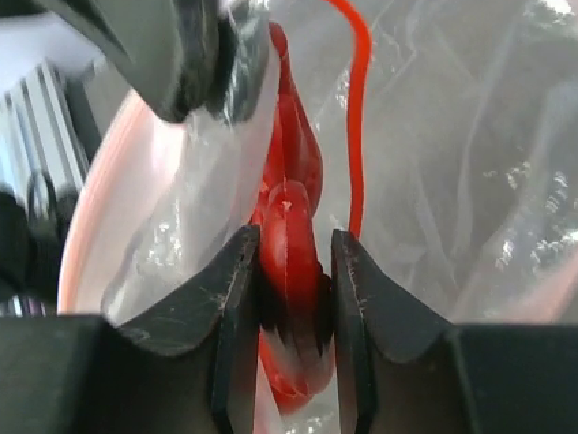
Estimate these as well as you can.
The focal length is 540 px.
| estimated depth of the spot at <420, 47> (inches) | 16.9 |
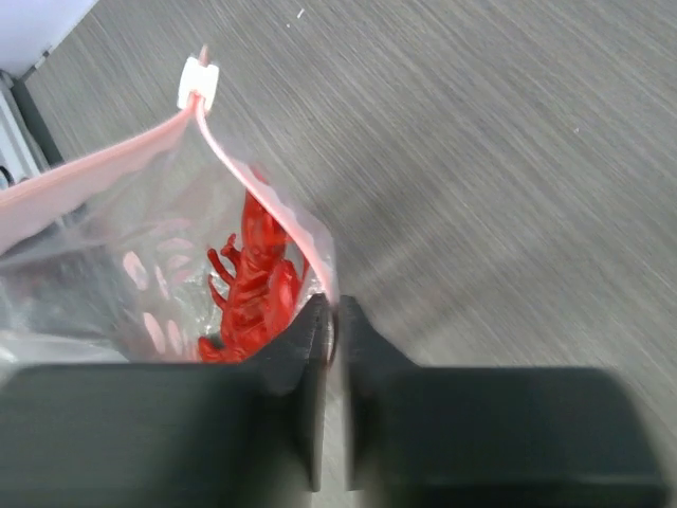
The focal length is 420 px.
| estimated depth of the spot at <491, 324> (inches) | 13.1 |
